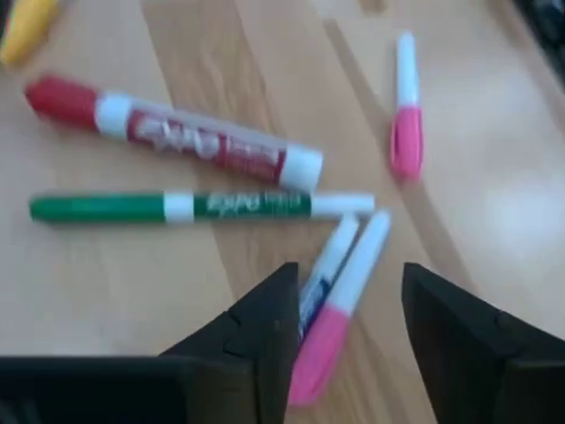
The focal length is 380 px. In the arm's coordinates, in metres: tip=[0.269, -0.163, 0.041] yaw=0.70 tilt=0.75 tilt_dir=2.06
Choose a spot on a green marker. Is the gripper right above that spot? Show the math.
Green marker: pixel (158, 206)
Where the gripper would land: (322, 306)
Error right in the picture: about -0.066 m
Error up in the picture: about 0.036 m
Picture right, in the arm's axes = (cos(yaw), sin(yaw)) = (cos(0.70), sin(0.70)) = (0.765, 0.644)
Picture up, in the arm's axes = (-sin(yaw), cos(yaw)) = (-0.644, 0.765)
Move = error right * picture right + error up * picture up = -0.066 * (0.765, 0.644) + 0.036 * (-0.644, 0.765) = (-0.074, -0.015) m
Goal = tip + move = (0.269, -0.163) + (-0.074, -0.015) = (0.195, -0.178) m
Length of the move = sqrt((-0.074)^2 + (-0.015)^2) = 0.076 m
Lined up (within 0.02 m)? 0.076 >= 0.02, so no
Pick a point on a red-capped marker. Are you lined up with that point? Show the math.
Red-capped marker: pixel (244, 151)
Where the gripper would land: (322, 306)
Error right in the picture: about -0.035 m
Error up in the picture: about 0.061 m
Picture right, in the arm's axes = (cos(yaw), sin(yaw)) = (cos(0.70), sin(0.70)) = (0.765, 0.644)
Picture up, in the arm's axes = (-sin(yaw), cos(yaw)) = (-0.644, 0.765)
Move = error right * picture right + error up * picture up = -0.035 * (0.765, 0.644) + 0.061 * (-0.644, 0.765) = (-0.066, 0.024) m
Goal = tip + move = (0.269, -0.163) + (-0.066, 0.024) = (0.203, -0.139) m
Length of the move = sqrt((-0.066)^2 + 0.024^2) = 0.070 m
Lined up (within 0.02 m)? 0.070 >= 0.02, so no
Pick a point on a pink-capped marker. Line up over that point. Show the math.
Pink-capped marker: pixel (406, 134)
Where the gripper would land: (322, 306)
Error right in the picture: about 0.043 m
Error up in the picture: about 0.085 m
Picture right, in the arm's axes = (cos(yaw), sin(yaw)) = (cos(0.70), sin(0.70)) = (0.765, 0.644)
Picture up, in the arm's axes = (-sin(yaw), cos(yaw)) = (-0.644, 0.765)
Move = error right * picture right + error up * picture up = 0.043 * (0.765, 0.644) + 0.085 * (-0.644, 0.765) = (-0.022, 0.093) m
Goal = tip + move = (0.269, -0.163) + (-0.022, 0.093) = (0.247, -0.070) m
Length of the move = sqrt((-0.022)^2 + 0.093^2) = 0.096 m
Lined up before moving (within 0.02 m)? 0.096 >= 0.02, so no
